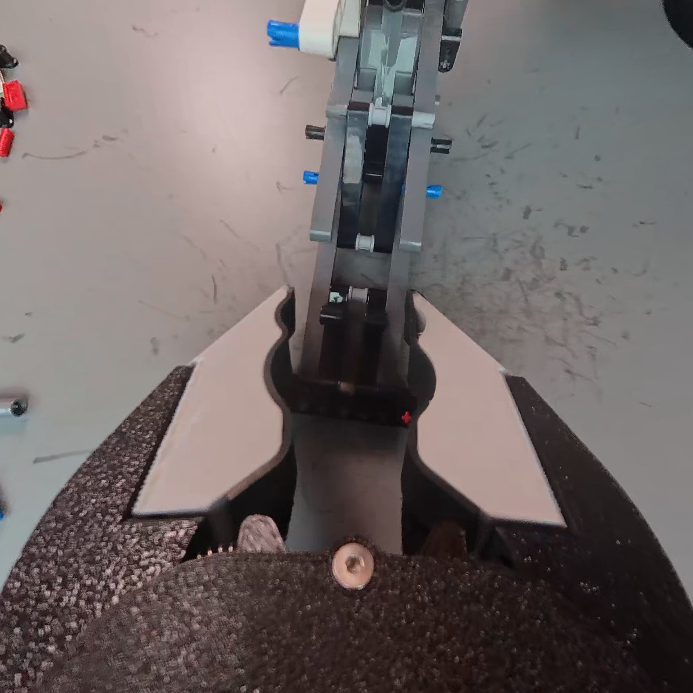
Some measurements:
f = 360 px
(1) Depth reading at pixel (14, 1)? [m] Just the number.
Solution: 0.211
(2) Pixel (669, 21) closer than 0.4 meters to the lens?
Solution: yes
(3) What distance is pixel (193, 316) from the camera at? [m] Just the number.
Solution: 0.164
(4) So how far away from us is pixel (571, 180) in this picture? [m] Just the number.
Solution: 0.179
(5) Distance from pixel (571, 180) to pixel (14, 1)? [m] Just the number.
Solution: 0.338
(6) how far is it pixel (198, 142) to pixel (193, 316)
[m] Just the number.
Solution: 0.096
